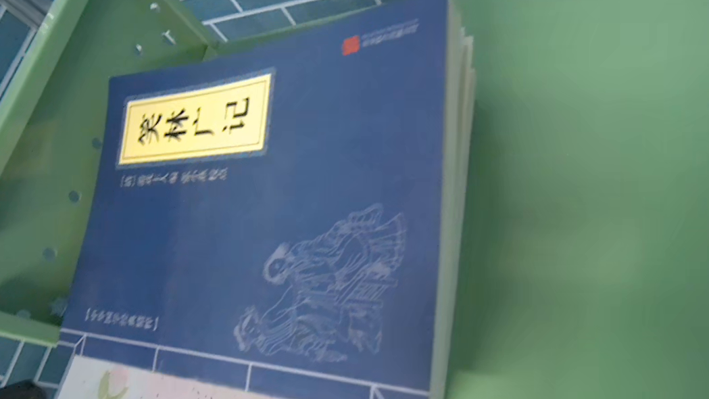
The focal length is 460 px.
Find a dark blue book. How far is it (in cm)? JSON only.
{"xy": [268, 259], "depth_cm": 17.2}
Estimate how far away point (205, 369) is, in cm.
17.6
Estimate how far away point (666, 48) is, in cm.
17.7
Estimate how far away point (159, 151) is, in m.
0.216
